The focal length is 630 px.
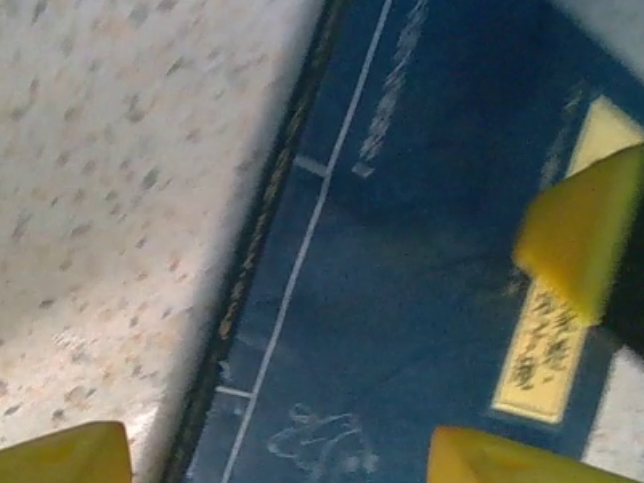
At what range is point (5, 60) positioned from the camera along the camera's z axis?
0.10 meters

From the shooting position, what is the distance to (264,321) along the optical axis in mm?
135

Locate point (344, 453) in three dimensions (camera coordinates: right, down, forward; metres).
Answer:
(0.005, 0.051, 0.153)

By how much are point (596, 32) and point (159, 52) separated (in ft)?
0.46

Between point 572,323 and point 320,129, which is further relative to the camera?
point 572,323

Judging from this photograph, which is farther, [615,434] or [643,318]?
[615,434]

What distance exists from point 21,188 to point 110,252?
20mm

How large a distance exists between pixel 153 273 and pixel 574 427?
14.3 centimetres

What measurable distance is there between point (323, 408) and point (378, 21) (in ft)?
0.29

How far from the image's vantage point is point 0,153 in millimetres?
105

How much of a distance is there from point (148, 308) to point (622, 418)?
187 millimetres

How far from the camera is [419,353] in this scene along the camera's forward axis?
0.16m

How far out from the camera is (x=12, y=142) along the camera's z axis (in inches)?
4.15

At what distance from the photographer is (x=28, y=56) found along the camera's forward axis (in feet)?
0.34

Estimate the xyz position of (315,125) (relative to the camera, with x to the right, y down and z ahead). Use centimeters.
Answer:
(-0.2, -2.4, 13.2)

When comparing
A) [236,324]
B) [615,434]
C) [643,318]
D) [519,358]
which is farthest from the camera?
[615,434]

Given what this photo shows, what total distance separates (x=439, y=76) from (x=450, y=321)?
6.2 centimetres

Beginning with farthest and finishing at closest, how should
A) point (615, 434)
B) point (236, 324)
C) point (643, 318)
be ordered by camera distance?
point (615, 434)
point (236, 324)
point (643, 318)

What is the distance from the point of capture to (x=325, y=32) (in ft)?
0.44

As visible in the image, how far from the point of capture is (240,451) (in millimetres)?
138

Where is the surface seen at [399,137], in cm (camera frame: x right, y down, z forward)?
(1.7, -2.4, 14.5)

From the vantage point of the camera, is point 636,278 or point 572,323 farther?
point 572,323

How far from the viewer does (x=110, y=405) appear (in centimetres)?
12.3
